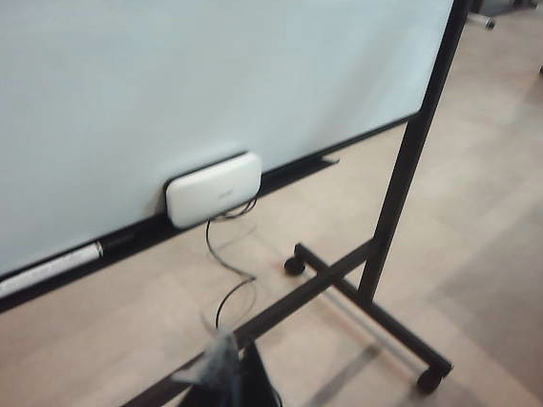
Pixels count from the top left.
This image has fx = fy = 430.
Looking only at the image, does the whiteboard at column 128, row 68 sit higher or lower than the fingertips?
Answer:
higher
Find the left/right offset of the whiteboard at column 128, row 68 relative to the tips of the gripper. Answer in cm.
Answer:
left by 13.0 cm
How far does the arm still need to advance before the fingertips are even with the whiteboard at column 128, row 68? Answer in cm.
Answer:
about 32.5 cm
